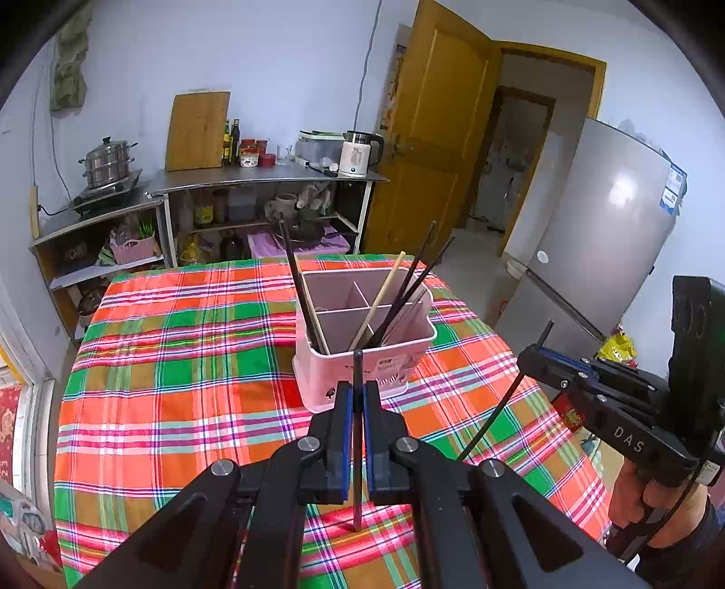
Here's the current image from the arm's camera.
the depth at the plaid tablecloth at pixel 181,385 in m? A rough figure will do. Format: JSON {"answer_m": 0.3}
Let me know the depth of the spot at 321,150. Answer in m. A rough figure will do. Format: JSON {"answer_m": 1.3}
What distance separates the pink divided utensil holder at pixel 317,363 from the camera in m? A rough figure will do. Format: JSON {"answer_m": 0.3}
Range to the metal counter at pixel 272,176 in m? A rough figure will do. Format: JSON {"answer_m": 1.1}
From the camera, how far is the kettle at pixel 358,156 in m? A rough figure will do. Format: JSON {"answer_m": 1.2}
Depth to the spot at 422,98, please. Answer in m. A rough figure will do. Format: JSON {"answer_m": 1.2}
